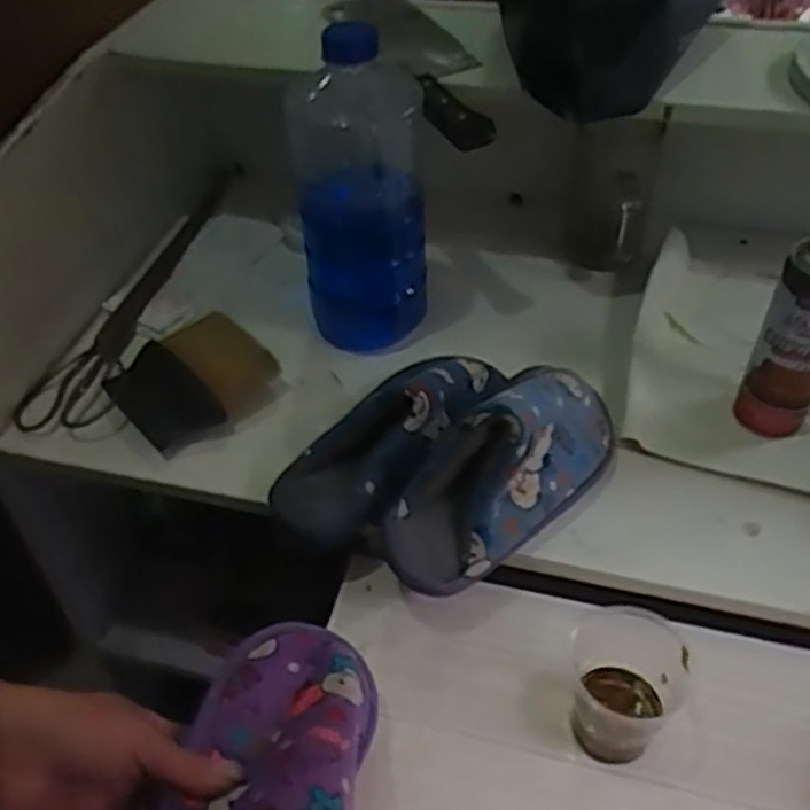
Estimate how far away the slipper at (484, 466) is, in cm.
57.2
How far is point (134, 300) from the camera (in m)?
0.80
